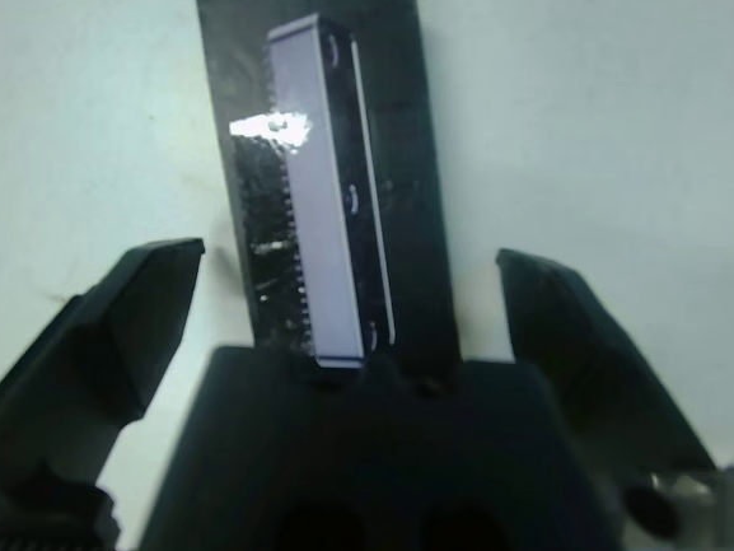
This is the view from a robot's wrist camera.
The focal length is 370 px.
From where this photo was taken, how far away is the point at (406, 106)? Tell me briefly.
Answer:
9.9cm, roughly.
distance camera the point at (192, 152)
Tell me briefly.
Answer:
12.3cm.
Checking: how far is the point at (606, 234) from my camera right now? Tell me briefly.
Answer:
I'd estimate 12.2cm.
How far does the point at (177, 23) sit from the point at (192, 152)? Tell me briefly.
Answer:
roughly 4.0cm
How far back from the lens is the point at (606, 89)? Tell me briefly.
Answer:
Its depth is about 11.8cm.
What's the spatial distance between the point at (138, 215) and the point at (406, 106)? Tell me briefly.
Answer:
Roughly 9.5cm.
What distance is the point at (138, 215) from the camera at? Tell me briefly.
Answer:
12.5cm or so.
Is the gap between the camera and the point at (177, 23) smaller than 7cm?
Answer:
No
